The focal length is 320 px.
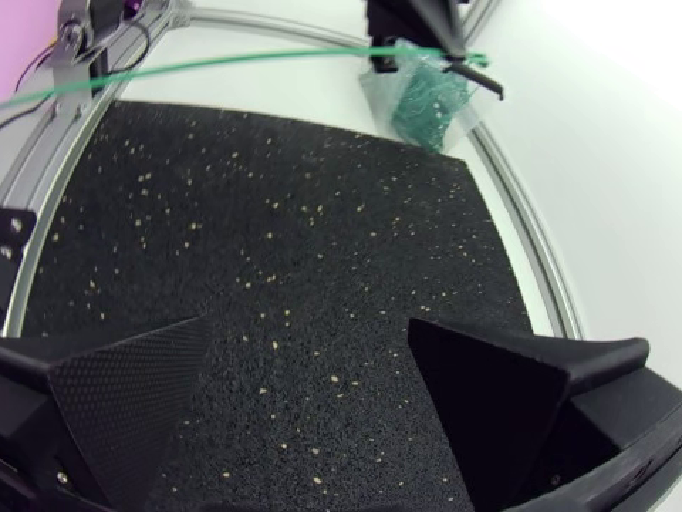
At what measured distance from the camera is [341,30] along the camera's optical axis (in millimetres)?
638

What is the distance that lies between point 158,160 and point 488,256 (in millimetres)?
446

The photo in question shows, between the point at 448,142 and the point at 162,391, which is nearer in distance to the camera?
the point at 162,391

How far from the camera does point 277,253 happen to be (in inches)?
12.16

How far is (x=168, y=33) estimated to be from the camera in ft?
1.575

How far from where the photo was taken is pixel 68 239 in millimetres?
227

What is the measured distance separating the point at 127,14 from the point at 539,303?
100.6 centimetres

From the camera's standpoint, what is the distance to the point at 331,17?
605 mm

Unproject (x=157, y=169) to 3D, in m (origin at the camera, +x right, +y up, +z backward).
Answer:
(-0.200, 0.093, -0.303)

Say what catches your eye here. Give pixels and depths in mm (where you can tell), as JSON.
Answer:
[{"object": "bin", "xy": [426, 98], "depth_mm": 430}, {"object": "tie", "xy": [228, 60]}]

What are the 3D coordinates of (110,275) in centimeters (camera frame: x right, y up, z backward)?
(-20.2, -2.0, -23.2)

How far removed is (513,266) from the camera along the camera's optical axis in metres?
0.464

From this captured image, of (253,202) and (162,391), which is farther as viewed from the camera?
(253,202)

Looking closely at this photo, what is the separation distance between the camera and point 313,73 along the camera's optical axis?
547mm

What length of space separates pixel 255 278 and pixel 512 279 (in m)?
0.358

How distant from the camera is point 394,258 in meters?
0.362

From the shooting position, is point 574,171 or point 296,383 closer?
point 296,383

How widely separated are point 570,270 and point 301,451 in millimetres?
499
